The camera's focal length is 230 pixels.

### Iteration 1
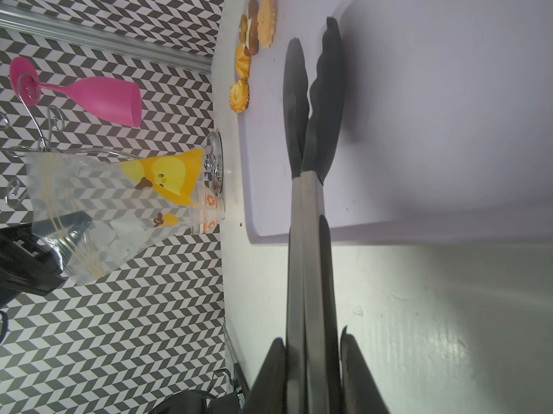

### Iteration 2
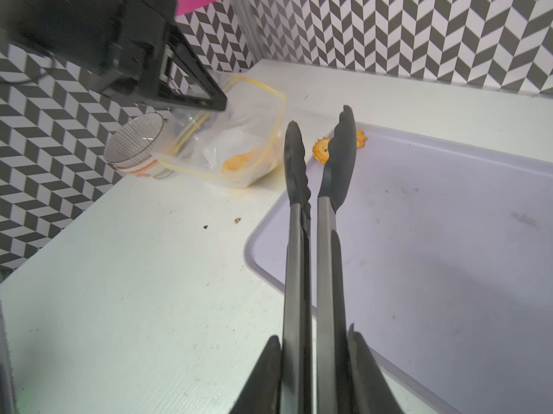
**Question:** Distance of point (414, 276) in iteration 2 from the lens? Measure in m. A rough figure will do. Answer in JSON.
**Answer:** {"value_m": 0.23}


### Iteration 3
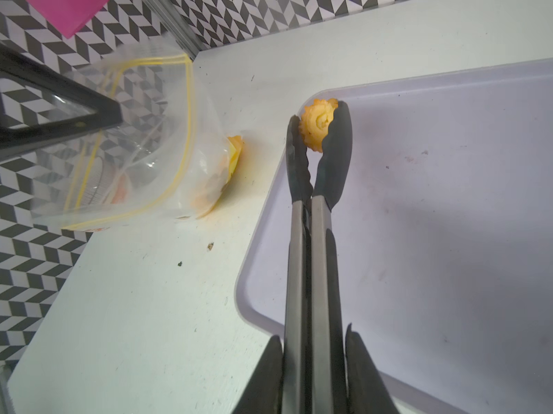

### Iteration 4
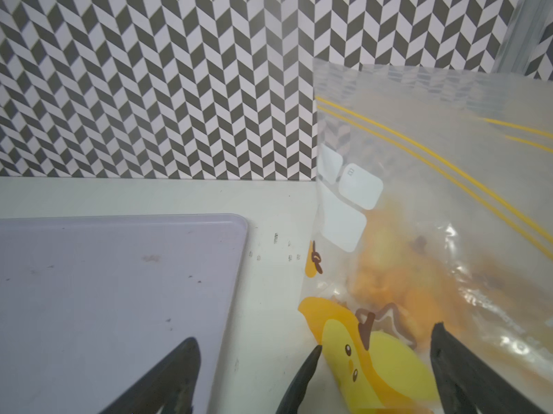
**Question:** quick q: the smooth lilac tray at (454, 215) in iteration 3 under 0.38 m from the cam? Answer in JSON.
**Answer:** {"value": true}

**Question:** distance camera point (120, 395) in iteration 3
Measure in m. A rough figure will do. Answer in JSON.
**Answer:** {"value_m": 0.28}

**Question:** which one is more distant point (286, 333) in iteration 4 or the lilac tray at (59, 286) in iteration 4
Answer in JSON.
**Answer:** {"value": "lilac tray at (59, 286) in iteration 4"}

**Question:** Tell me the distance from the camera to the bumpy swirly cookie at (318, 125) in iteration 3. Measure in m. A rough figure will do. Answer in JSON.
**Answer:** {"value_m": 0.18}

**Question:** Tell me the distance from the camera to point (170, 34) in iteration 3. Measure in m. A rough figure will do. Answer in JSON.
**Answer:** {"value_m": 0.59}

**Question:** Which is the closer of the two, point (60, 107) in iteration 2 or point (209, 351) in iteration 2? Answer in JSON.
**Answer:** {"value": "point (209, 351) in iteration 2"}

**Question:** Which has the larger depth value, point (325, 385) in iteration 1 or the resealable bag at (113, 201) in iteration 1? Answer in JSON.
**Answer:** {"value": "resealable bag at (113, 201) in iteration 1"}

